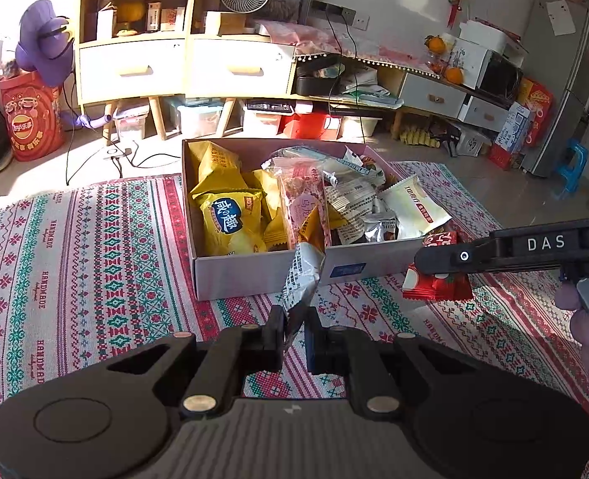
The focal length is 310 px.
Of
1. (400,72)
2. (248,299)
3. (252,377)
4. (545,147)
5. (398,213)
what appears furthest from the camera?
(545,147)

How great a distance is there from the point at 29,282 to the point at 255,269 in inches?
7.84

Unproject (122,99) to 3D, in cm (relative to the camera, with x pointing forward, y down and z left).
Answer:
(87.5, -48.5, 59.2)

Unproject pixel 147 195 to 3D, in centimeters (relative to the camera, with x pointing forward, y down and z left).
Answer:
(31.0, -4.8, 15.9)

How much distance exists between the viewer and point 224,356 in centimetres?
7.9

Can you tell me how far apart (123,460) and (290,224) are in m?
0.21

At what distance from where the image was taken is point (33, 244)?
0.22 metres

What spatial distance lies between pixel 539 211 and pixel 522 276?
1.61 metres

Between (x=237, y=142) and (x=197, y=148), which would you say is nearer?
(x=197, y=148)

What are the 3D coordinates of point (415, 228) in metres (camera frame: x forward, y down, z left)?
(0.289, -0.011, -0.118)

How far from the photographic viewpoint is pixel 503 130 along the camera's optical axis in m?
1.58

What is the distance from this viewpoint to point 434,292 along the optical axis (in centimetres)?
18.1

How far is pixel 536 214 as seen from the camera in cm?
140.1

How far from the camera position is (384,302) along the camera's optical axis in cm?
25.6

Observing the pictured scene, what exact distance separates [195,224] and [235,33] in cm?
95.4

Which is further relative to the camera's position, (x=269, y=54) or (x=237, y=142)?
(x=269, y=54)

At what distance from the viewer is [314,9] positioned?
1071 millimetres

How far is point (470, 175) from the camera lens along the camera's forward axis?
4.736 ft

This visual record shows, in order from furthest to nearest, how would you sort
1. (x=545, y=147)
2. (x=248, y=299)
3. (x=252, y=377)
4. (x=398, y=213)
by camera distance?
(x=545, y=147)
(x=398, y=213)
(x=248, y=299)
(x=252, y=377)

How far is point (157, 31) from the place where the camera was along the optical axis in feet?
2.74

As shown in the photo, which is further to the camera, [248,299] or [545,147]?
[545,147]

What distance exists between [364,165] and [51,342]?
0.34 metres

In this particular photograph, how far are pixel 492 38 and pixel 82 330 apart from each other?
1.90 meters
